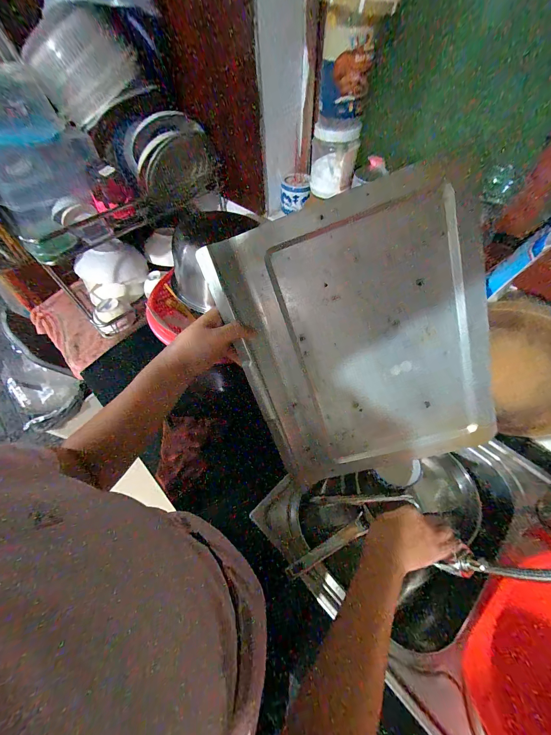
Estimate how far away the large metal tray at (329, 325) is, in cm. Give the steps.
Opposite edges: (326, 199), (427, 457)
True span ≈ 38.8 cm
Span in the image = √((427 − 326)² + (457 − 199)²) = 277 px
Focal length ≈ 270 px
Depth = focal length × true span ÷ span in the image = 270 × 38.8 ÷ 277 = 37.8 cm
